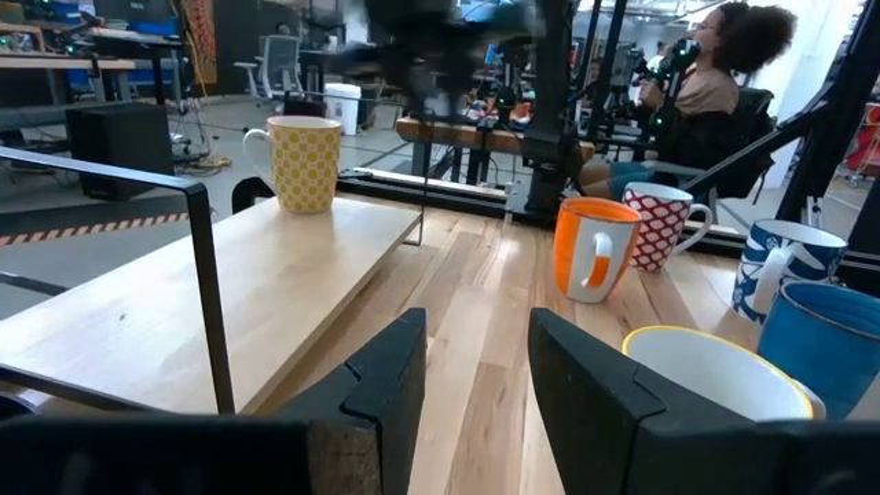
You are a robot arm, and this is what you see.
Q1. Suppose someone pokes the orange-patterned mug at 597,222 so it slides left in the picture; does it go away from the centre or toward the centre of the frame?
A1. toward the centre

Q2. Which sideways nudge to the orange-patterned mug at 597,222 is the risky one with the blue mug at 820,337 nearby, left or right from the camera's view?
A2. right

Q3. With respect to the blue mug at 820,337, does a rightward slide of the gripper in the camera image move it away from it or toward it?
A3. toward it

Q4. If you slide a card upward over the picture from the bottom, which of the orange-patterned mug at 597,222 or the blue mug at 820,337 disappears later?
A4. the orange-patterned mug

